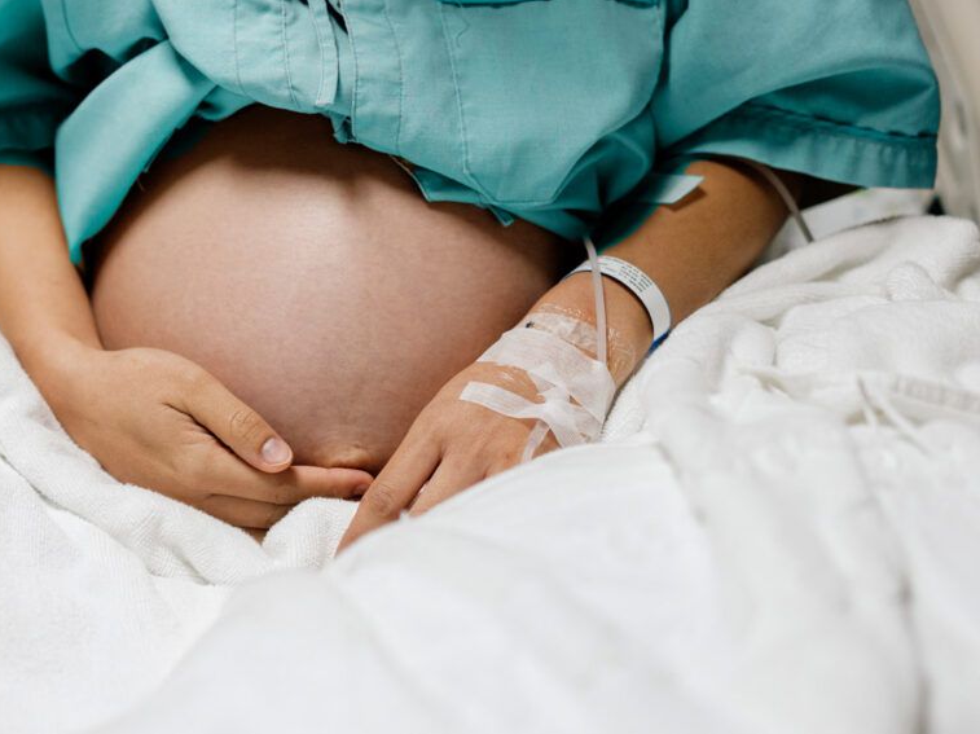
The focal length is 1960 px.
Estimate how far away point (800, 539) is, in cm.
75.1
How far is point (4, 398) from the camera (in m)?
0.984
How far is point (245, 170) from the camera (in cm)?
103.6
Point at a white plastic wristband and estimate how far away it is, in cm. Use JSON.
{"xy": [638, 289], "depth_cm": 100.3}
